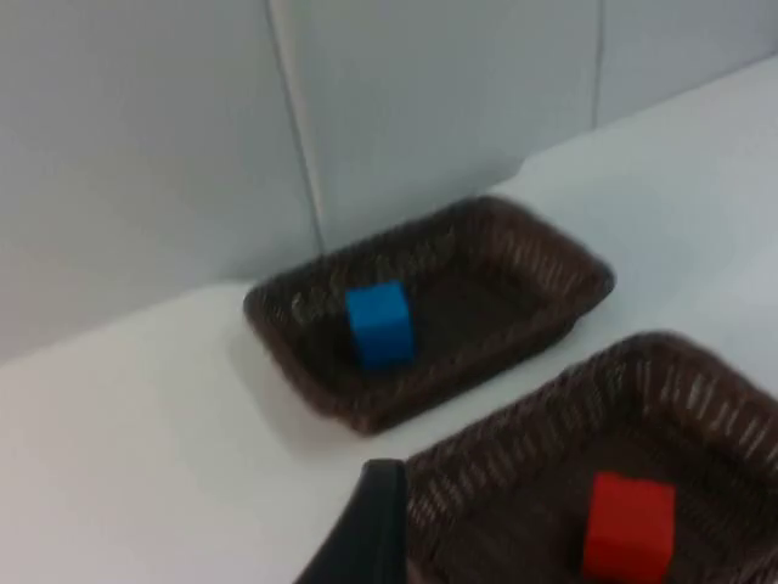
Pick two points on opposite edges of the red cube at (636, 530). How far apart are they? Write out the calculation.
Real size ~ 5.0 cm
Opposite edges: (588, 524), (673, 536)
Apparent size = sqrt((673 - 588)**2 + (536 - 524)**2) = 86 px
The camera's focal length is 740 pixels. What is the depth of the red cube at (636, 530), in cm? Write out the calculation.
Depth = focal length * real size / apparent size = 740 * 5.0 / 86 = 43.0 cm
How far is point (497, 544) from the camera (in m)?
0.517
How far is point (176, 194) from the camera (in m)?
0.718
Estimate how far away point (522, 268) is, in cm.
72.8
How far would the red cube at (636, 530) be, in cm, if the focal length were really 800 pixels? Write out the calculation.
Depth = focal length * real size / apparent size = 800 * 5.0 / 86 = 46.5 cm
